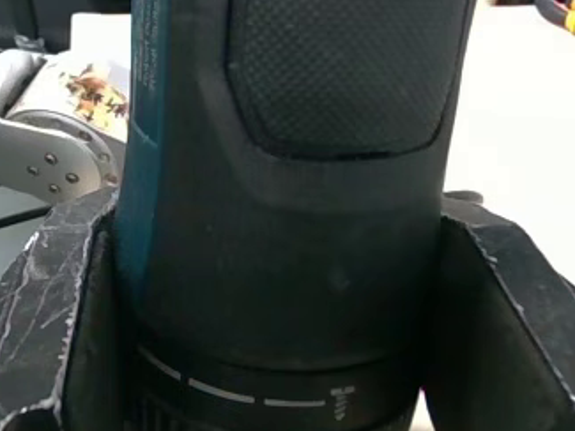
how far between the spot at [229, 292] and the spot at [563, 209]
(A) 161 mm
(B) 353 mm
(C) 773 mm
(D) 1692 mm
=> (B) 353 mm
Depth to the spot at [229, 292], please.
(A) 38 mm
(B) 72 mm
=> (B) 72 mm
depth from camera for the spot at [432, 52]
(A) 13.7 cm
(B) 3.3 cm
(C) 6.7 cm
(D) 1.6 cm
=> (C) 6.7 cm
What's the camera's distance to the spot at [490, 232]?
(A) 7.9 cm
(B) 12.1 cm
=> (A) 7.9 cm
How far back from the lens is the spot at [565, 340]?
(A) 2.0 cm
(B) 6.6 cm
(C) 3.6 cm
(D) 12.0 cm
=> (B) 6.6 cm
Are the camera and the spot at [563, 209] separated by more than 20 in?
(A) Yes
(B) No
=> (B) No
